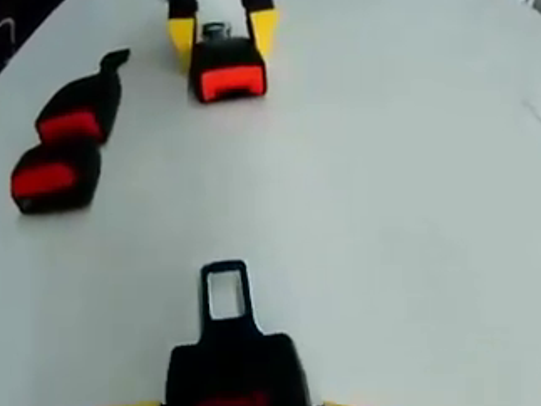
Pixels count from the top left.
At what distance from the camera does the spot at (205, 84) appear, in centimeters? 23.1
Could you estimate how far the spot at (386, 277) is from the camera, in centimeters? 16.1
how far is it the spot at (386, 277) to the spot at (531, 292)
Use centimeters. 9.4
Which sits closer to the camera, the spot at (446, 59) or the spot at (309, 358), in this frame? spot at (309, 358)
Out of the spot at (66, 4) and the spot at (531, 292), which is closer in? spot at (531, 292)
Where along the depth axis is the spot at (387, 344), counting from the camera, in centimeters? 13.9
